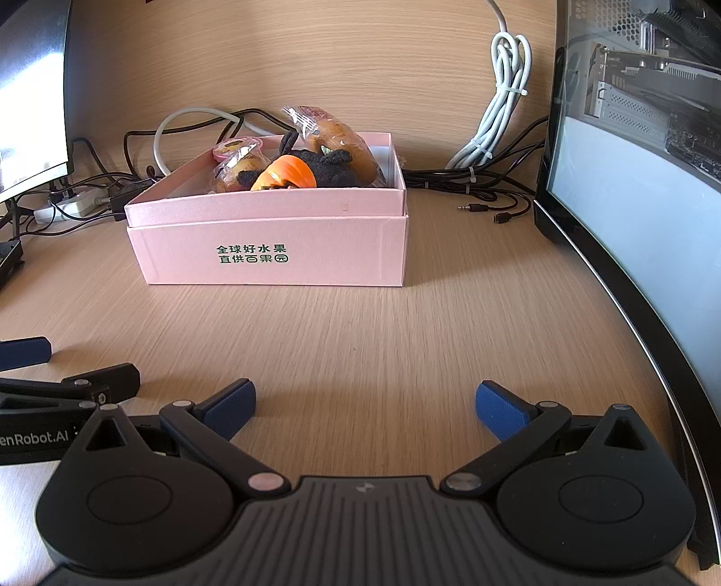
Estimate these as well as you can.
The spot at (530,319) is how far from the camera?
20.5 cm

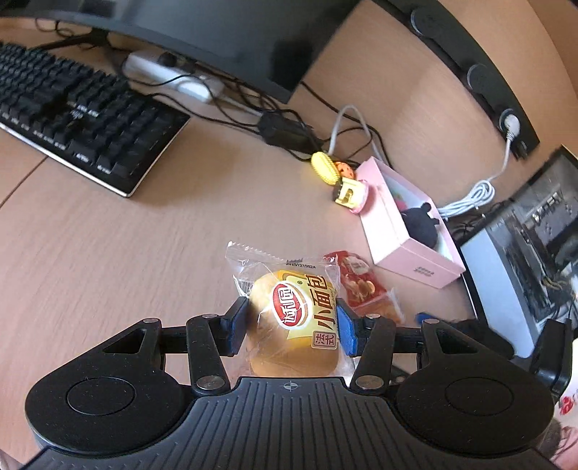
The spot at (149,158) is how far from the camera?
23.0 cm

